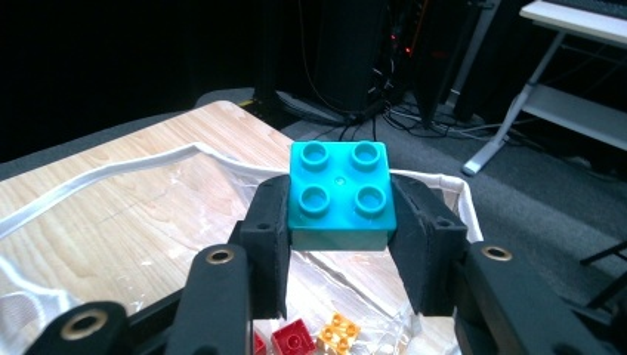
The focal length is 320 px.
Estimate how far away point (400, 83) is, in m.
1.959
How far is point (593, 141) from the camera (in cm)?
170.1
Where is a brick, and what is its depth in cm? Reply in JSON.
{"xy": [340, 194], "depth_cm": 9.7}
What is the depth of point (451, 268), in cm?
7.2
